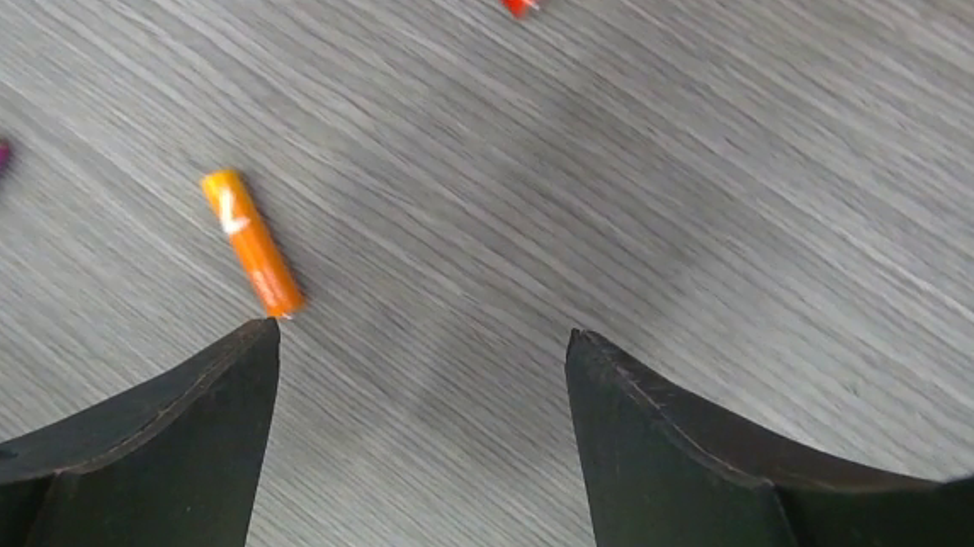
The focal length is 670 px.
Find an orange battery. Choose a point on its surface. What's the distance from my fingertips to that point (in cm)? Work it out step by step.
Where the fingertips would meet: at (420, 341), depth: about 14.9 cm
Orange battery: at (223, 189), depth: about 17.7 cm
Ahead = object depth - fingertip depth = 17.7 - 14.9 = 2.8 cm
Right of the fingertips: about -5.3 cm
Down from the fingertips: about -3.7 cm
Total distance = sqrt(ahead^2 + right^2 + down^2) = sqrt(2.8^2 + (-5.3)^2 + (-3.7)^2) = 7.0 cm
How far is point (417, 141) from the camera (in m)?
0.175
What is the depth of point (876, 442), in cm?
16.1
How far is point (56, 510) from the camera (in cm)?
6.2
